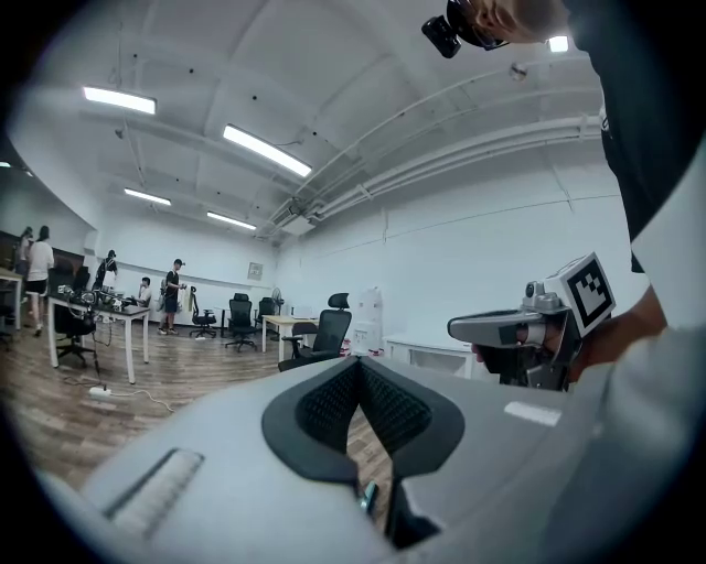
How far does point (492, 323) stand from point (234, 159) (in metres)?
3.639

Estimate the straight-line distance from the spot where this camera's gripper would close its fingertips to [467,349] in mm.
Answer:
1393

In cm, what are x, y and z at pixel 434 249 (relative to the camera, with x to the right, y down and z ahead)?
(101.5, -39.7, 199.2)

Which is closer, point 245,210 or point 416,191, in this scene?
point 416,191

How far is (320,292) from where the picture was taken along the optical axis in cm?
339.3

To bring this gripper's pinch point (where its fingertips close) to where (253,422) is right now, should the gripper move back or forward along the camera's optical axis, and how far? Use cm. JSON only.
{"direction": "back", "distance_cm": 6.6}

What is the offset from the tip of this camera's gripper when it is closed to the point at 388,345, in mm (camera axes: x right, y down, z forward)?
(334, 602, 1478)

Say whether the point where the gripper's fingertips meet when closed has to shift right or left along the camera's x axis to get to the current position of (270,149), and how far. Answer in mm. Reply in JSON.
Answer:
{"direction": "left", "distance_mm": 991}

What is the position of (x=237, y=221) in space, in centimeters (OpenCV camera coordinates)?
(-280.5, -140.7, 339.0)

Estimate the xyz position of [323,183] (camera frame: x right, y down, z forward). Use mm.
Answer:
(-637, -2003, 3109)

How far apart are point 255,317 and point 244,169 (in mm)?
4062

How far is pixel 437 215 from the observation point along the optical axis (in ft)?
6.599

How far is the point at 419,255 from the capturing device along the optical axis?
6.925ft

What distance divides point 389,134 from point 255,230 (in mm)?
4325

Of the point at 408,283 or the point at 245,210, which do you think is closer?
the point at 408,283

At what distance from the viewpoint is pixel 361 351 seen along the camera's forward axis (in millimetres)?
2149

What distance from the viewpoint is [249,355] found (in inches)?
102.82

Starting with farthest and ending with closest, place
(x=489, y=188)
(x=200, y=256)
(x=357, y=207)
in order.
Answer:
(x=200, y=256)
(x=357, y=207)
(x=489, y=188)

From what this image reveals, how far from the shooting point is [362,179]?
2886 millimetres

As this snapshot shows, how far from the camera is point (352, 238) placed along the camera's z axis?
301.7 centimetres

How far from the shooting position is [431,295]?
1929 mm

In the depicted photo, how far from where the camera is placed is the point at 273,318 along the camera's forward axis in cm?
283.9

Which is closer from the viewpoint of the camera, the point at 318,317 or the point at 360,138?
the point at 360,138

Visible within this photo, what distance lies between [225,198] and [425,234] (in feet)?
14.571

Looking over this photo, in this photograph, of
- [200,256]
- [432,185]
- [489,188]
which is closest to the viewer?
[489,188]

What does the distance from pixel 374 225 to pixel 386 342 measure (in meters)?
1.918

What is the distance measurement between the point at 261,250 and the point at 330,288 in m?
3.389
